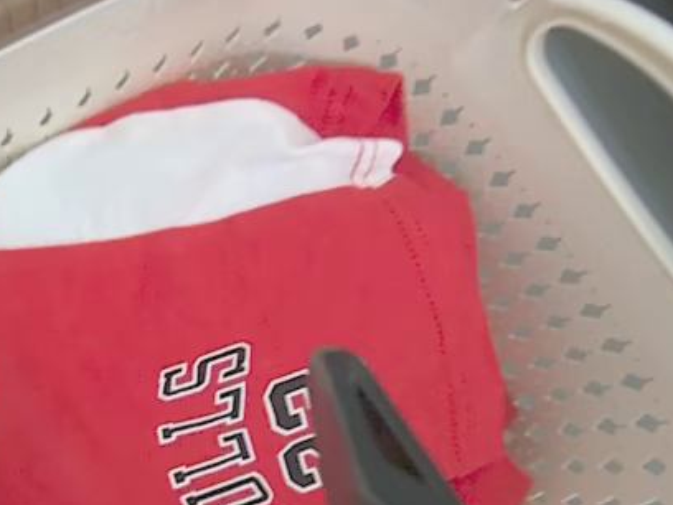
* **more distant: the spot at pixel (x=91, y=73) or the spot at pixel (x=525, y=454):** The spot at pixel (x=525, y=454)
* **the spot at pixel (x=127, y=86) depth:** 192 millimeters
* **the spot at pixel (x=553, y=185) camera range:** 219 millimeters
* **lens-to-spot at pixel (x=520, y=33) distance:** 202 millimeters
